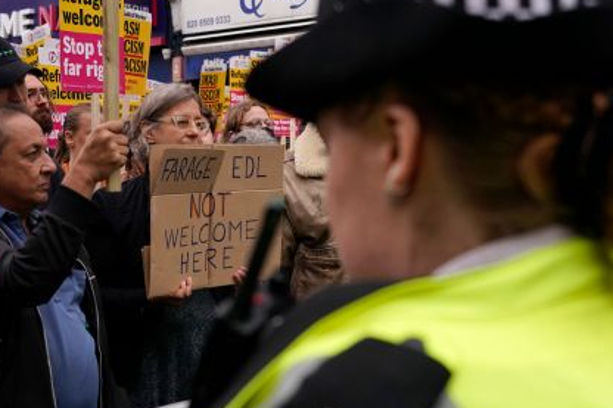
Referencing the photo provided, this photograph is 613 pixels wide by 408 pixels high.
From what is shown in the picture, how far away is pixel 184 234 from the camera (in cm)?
382

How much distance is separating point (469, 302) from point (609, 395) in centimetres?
14

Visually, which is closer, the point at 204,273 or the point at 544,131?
the point at 544,131

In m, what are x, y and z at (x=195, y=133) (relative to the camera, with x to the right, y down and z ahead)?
(-0.50, -0.31, 4.59)

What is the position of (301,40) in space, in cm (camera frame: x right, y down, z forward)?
(-1, -16, 103)

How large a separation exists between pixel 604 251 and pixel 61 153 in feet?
19.2

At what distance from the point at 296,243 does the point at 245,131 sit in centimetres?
148

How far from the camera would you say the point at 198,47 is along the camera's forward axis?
17708 millimetres

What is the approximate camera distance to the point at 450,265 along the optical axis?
96 centimetres

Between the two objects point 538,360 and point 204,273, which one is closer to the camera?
point 538,360

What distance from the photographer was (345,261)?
1.07 metres

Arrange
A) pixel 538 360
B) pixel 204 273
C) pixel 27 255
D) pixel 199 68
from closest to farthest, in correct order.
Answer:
pixel 538 360, pixel 27 255, pixel 204 273, pixel 199 68

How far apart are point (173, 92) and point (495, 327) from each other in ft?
12.6

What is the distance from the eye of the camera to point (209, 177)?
392cm

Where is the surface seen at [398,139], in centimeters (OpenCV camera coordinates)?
(9, -6, 97)

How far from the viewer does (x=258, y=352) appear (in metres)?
1.00

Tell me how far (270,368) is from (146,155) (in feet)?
12.0

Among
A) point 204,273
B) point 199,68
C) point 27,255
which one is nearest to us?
point 27,255

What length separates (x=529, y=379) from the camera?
860 millimetres

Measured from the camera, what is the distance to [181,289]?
3.80m

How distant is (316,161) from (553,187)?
11.2ft

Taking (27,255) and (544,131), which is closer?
(544,131)

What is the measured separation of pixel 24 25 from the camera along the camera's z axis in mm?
19387
